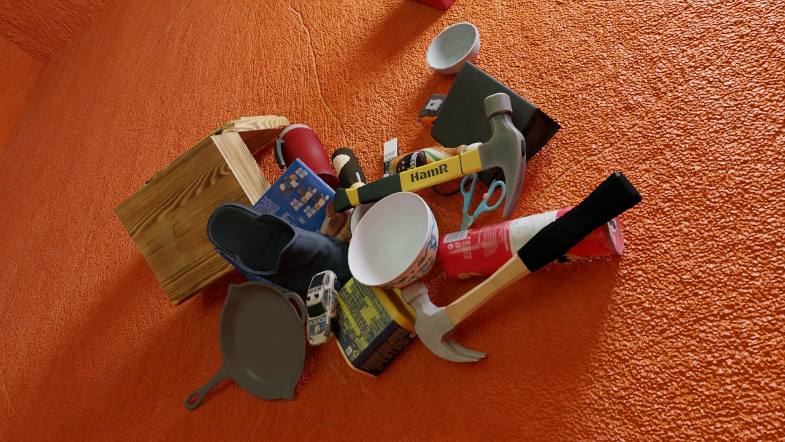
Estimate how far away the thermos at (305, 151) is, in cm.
108.3
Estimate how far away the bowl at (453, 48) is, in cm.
103.5
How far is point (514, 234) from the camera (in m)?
0.707
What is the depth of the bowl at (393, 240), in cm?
79.8
